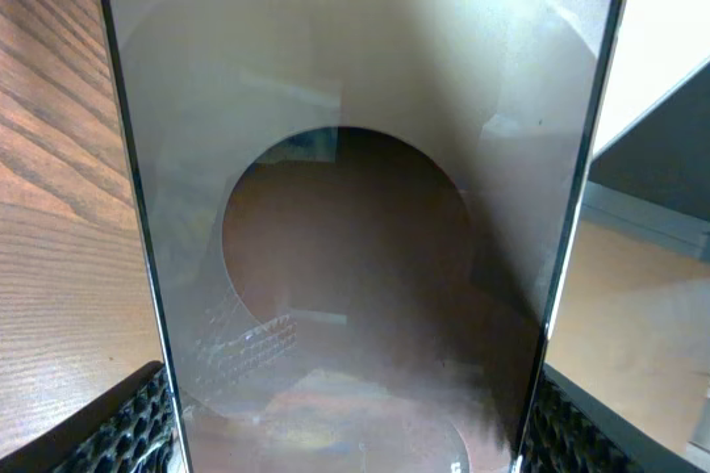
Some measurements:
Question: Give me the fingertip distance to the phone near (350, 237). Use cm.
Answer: approximately 3.7 cm

